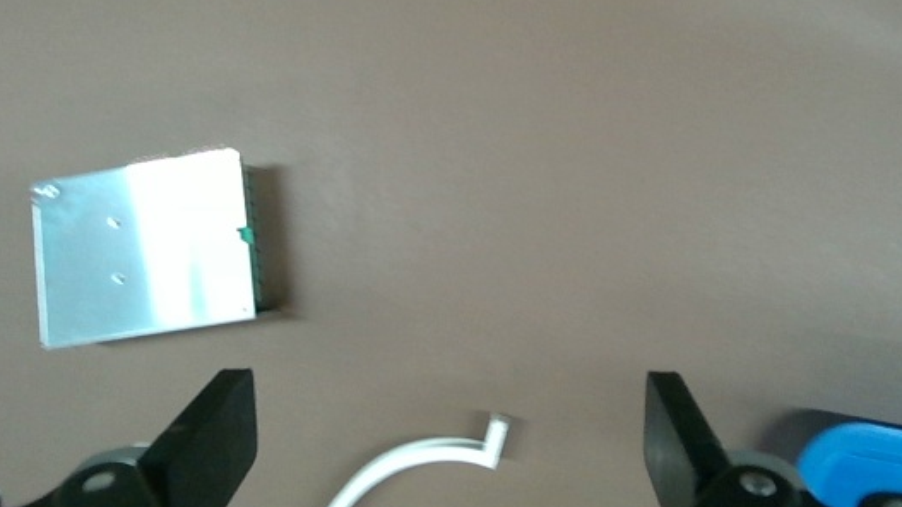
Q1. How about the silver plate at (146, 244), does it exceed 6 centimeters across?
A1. yes

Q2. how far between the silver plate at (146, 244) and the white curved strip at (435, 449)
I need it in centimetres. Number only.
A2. 21

